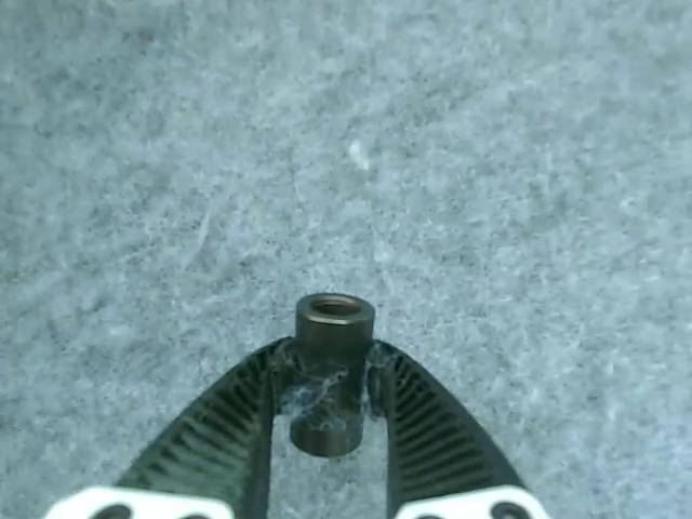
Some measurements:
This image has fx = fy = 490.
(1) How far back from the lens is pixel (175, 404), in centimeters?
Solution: ~16.0 centimeters
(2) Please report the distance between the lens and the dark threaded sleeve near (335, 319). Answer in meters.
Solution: ~0.106 meters
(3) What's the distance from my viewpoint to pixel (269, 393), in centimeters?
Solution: ~10.7 centimeters
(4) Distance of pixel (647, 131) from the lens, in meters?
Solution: ~0.138 meters
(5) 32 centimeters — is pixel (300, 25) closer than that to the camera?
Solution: Yep
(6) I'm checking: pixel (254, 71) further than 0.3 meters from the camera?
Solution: Nope
